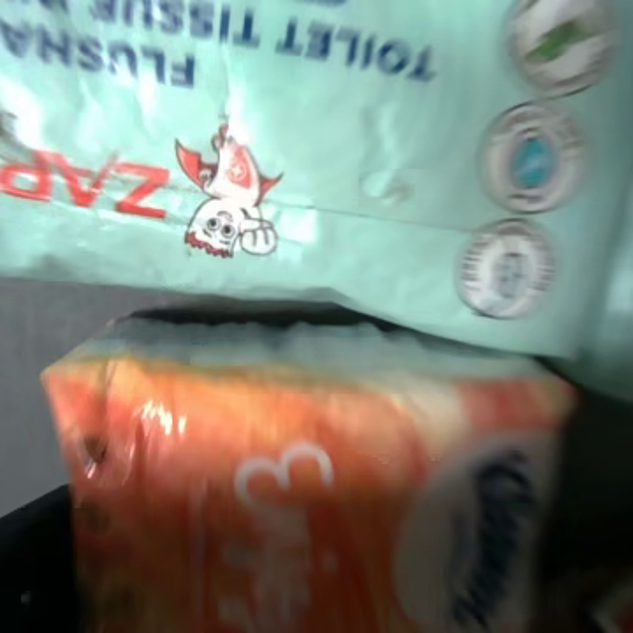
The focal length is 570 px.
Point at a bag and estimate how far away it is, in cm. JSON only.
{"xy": [310, 463], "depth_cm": 7.5}
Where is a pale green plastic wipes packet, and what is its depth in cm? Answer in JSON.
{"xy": [422, 160], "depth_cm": 7.4}
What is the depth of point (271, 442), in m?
0.075
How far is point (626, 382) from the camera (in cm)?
9.4
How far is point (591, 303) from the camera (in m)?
0.085
